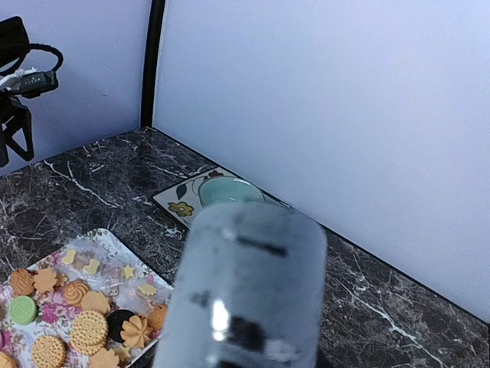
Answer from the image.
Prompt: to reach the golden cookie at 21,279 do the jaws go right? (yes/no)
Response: No

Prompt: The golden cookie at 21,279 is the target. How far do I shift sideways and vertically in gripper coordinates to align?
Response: Go 31.0 cm to the left and 15.0 cm down.

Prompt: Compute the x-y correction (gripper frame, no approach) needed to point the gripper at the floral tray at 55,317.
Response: To line the gripper up with the floral tray at 55,317 in its own frame, it should move 24.5 cm to the left and 18.6 cm down.

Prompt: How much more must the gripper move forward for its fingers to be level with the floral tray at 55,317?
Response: 9.6 cm from the fingertips.

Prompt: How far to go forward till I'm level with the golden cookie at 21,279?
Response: Estimated 12.1 cm.

